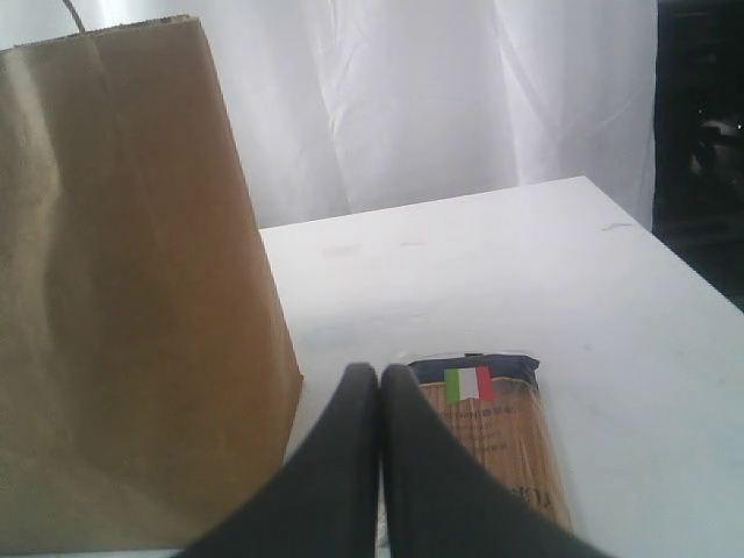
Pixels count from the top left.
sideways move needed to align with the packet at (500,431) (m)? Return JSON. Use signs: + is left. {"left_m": -0.076}
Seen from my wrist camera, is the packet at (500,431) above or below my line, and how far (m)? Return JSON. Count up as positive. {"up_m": -0.140}
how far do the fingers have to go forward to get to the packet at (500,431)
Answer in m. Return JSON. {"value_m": 0.177}
